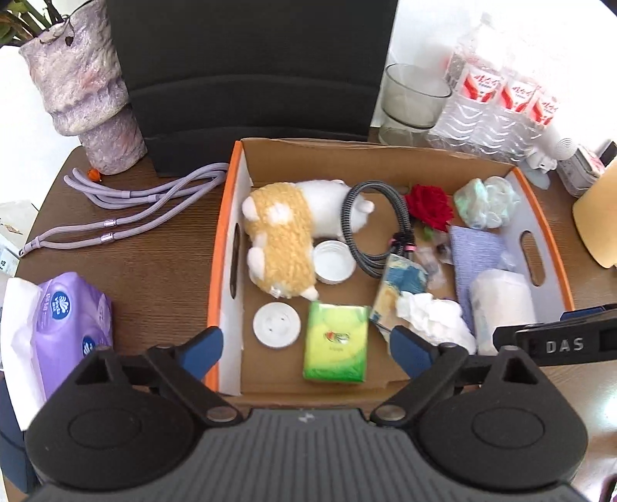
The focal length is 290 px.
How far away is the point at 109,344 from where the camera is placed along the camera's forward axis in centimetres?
21.7

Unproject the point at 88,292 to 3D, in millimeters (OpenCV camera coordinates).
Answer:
(-197, 31, 203)

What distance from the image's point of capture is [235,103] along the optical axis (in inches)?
9.78

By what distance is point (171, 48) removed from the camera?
0.19m

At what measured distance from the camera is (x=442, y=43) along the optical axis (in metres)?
0.26

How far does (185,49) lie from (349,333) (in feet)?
0.95

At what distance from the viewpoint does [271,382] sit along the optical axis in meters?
0.22

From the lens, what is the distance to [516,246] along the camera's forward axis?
0.28 metres

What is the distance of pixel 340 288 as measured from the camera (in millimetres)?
267

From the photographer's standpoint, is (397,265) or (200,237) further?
(200,237)

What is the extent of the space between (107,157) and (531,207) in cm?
52.9

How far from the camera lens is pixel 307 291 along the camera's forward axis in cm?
23.7

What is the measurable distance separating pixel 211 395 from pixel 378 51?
0.26 metres

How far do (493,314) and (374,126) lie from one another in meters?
0.30

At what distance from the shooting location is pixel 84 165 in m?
0.34

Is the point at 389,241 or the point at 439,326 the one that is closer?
the point at 439,326

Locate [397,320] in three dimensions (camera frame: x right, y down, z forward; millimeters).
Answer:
(75, 52, 230)

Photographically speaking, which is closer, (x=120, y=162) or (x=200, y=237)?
(x=200, y=237)

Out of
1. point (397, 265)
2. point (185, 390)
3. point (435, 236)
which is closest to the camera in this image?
point (185, 390)

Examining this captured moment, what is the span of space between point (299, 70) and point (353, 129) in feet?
0.28

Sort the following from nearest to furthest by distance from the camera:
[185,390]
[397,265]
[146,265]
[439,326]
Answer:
[185,390] < [439,326] < [397,265] < [146,265]

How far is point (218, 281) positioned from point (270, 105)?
0.18 metres

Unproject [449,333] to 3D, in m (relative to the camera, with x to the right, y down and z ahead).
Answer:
(0.122, 0.065, 0.221)
